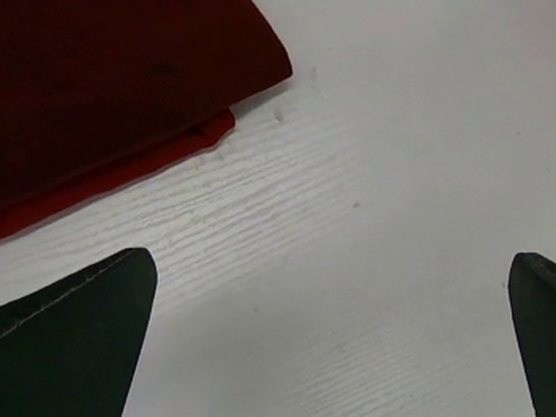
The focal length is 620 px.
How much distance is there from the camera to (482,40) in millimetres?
340

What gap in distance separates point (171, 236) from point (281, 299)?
2.54 inches

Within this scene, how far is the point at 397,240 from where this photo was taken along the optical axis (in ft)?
1.073

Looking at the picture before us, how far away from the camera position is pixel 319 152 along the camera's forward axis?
32.9 cm

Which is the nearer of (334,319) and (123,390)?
(123,390)

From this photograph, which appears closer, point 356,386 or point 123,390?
point 123,390

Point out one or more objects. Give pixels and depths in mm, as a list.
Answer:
- dark maroon t-shirt (13, 11): 282 mm

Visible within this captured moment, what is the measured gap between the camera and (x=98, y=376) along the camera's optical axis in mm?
126

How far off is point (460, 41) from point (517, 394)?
0.198 meters

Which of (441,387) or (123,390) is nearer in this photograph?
(123,390)

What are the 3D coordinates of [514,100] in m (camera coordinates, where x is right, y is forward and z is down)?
(0.135, 0.338, -0.062)

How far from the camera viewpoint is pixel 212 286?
0.319 meters

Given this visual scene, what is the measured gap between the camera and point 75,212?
0.318 metres

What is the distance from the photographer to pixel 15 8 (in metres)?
0.282

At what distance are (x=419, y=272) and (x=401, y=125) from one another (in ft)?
0.264

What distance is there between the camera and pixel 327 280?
1.059 ft

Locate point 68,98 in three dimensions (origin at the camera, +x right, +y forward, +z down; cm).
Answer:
(-8.9, 27.5, -4.7)

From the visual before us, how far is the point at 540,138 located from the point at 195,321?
215 mm
